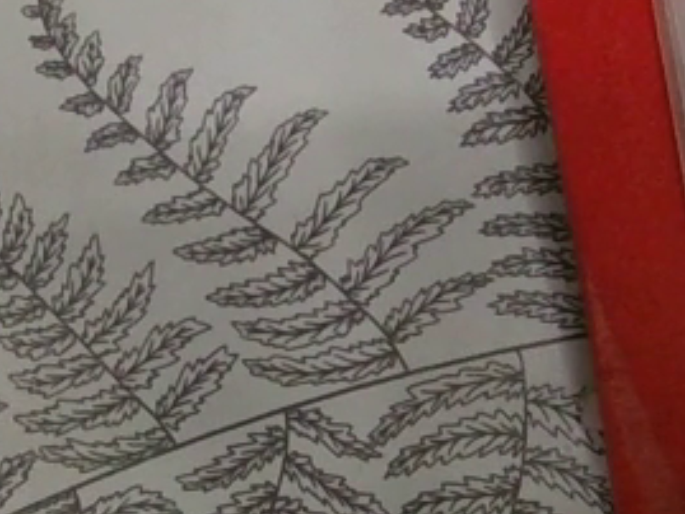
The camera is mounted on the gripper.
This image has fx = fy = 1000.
Prompt: Is the surface at (184,492) less than 2 inches away from where the picture was taken? True or false?
Response: false

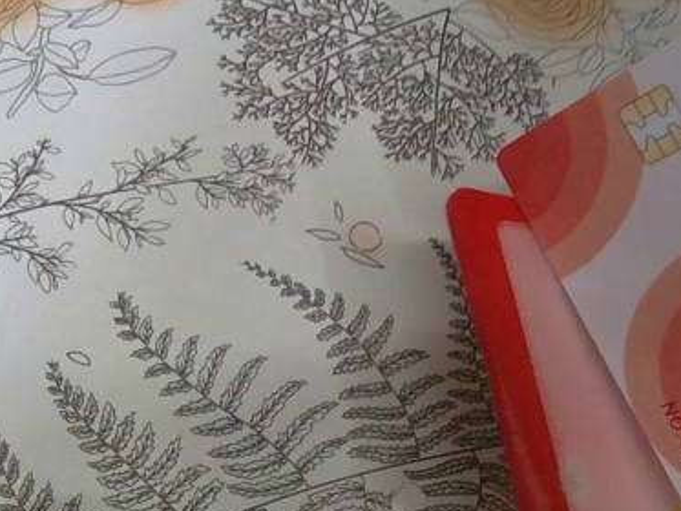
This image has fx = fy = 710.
Prompt: Is the surface at (572,232) less than 4 inches away from where the picture was taken? True or false?
Response: false

